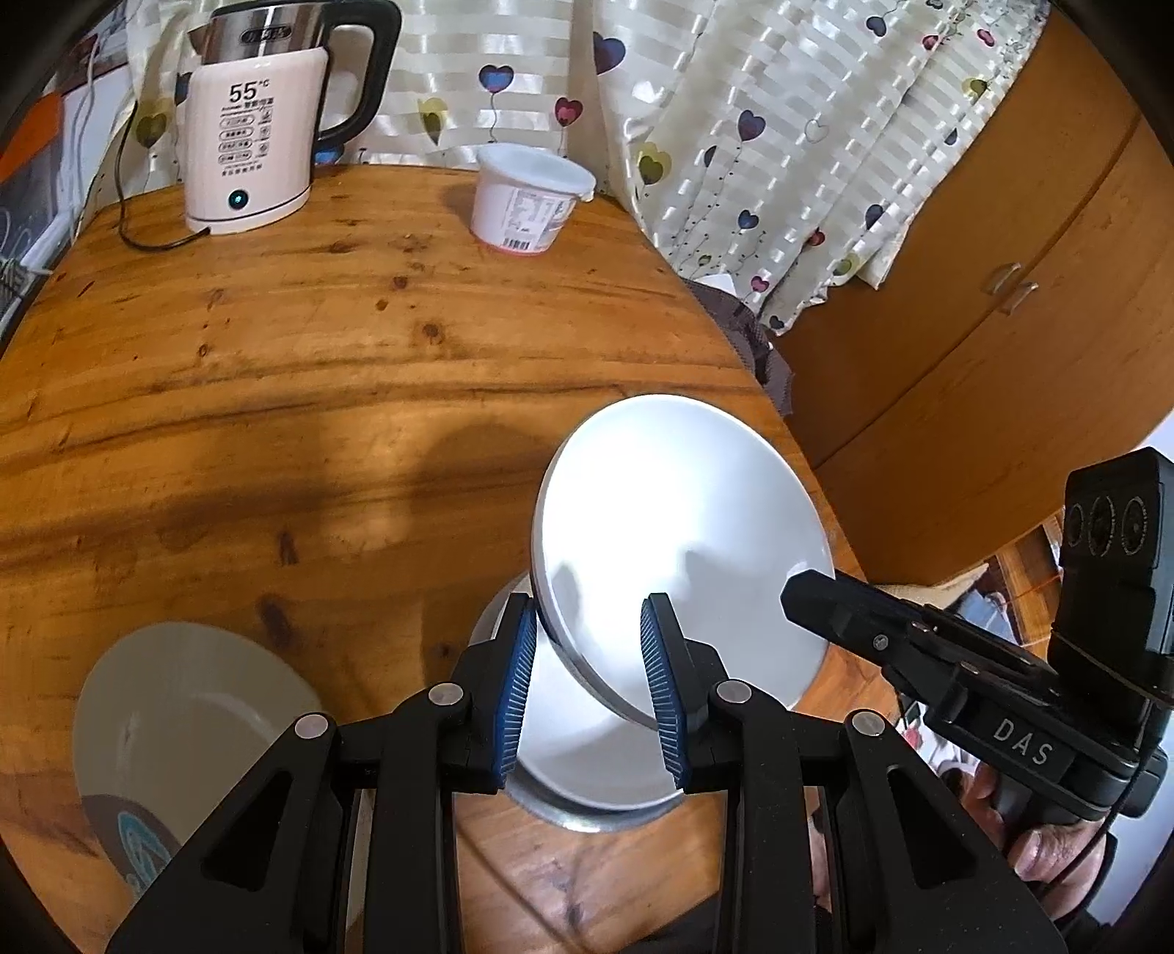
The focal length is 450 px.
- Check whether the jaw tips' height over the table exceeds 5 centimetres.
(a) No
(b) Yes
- b
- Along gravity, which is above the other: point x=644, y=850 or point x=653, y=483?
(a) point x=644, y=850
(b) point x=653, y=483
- b
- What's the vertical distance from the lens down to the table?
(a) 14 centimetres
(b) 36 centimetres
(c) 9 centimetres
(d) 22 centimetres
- d
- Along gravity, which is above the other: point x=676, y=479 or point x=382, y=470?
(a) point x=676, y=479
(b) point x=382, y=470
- a
